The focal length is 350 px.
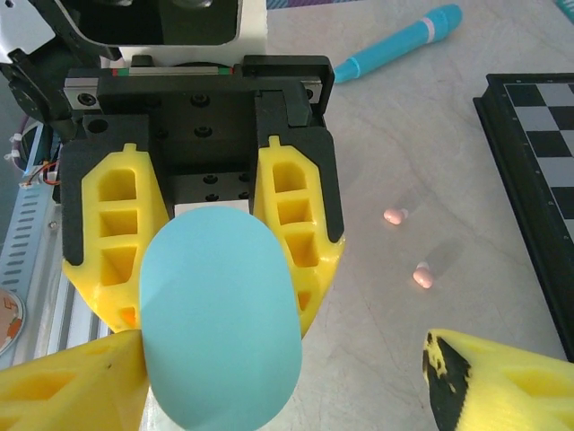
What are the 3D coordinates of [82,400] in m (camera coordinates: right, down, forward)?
(-0.038, 0.035, 0.066)

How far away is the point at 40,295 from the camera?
1.201ft

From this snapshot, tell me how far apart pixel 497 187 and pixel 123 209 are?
0.442 meters

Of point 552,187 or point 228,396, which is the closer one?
point 228,396

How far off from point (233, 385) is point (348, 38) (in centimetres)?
59.7

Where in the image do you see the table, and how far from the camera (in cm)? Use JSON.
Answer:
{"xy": [377, 136], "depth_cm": 46.6}

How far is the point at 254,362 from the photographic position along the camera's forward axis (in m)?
0.088

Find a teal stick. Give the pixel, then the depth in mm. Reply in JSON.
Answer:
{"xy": [394, 43], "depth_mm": 511}

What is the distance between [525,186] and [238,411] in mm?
422

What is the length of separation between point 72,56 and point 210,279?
0.375 meters

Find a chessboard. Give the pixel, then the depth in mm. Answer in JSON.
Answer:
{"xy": [538, 180], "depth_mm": 378}

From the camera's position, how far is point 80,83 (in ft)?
0.400

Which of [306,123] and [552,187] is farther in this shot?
[552,187]

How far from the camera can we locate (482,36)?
0.565m

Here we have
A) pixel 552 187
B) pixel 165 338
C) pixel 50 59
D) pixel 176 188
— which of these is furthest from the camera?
pixel 552 187

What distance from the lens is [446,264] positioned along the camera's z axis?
37.6 cm

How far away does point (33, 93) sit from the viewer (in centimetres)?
35.4

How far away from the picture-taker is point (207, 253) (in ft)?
0.294

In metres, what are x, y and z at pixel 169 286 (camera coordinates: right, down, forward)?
(-0.028, 0.017, 0.087)

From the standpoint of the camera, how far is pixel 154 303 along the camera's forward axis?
8.7 cm

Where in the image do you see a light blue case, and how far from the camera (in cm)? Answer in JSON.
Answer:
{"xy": [220, 341], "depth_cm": 8.6}
